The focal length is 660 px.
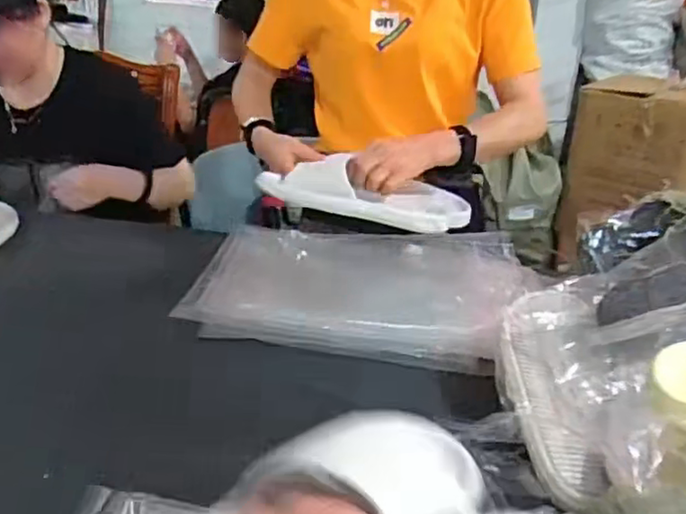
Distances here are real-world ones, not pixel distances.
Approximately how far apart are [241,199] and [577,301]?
3.559 ft

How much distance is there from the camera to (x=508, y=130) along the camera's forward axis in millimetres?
1042

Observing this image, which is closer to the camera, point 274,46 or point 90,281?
point 90,281

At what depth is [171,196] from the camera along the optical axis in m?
1.36

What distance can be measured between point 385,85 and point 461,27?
142 mm

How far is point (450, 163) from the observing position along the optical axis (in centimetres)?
93.3

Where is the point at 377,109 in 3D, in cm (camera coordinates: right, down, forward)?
(5.3, -22.7, 100.4)

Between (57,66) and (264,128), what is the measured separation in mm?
547

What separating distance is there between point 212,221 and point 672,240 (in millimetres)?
1193

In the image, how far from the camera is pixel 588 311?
30.05 inches

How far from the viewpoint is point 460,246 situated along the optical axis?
1.05 m

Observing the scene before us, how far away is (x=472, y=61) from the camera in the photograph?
3.238 ft

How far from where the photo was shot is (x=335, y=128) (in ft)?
3.48

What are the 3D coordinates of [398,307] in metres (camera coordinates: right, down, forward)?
(0.077, 0.070, 0.907)

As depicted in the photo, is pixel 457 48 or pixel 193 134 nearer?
pixel 457 48

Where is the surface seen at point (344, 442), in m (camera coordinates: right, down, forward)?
(0.001, 0.124, 0.436)

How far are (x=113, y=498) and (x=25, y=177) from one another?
39.78 inches

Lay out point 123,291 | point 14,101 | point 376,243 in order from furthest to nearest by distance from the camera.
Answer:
1. point 14,101
2. point 376,243
3. point 123,291

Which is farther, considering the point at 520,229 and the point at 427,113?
the point at 520,229

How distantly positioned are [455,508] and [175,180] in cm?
109.8

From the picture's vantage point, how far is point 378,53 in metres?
0.96

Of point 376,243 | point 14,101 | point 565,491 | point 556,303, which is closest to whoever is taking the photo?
point 565,491

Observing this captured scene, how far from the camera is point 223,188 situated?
1.71 meters
